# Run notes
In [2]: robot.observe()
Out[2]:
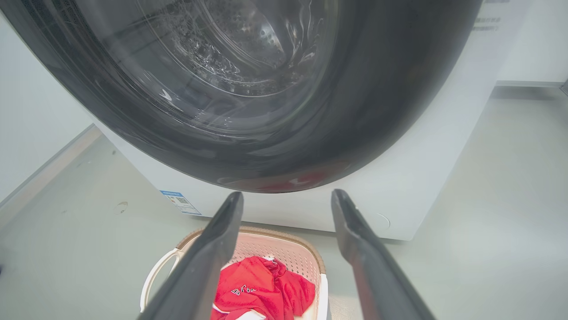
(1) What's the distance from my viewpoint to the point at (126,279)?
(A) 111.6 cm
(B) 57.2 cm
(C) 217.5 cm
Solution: (B) 57.2 cm
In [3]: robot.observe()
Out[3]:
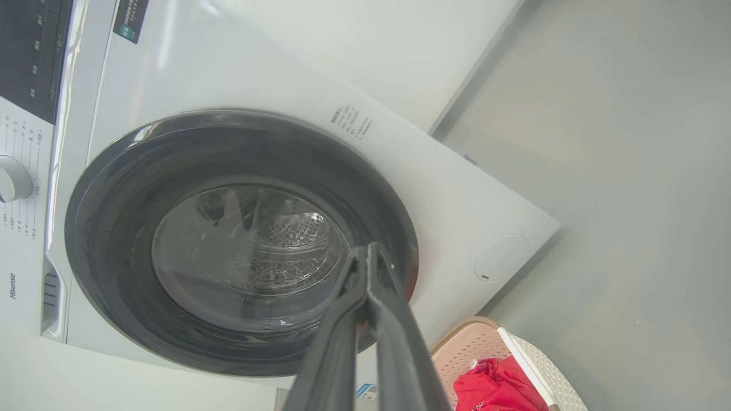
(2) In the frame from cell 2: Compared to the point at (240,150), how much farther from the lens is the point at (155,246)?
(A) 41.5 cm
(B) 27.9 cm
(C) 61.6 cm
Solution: (B) 27.9 cm
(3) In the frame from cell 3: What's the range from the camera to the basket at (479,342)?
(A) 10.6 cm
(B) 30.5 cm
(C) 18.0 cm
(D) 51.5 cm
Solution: (D) 51.5 cm
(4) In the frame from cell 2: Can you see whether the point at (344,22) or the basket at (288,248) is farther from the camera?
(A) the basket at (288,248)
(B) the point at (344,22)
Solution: (A) the basket at (288,248)
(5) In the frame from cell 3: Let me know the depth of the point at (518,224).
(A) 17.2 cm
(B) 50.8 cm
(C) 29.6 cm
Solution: (B) 50.8 cm
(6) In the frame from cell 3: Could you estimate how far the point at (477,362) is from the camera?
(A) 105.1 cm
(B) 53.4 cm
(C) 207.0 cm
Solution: (B) 53.4 cm
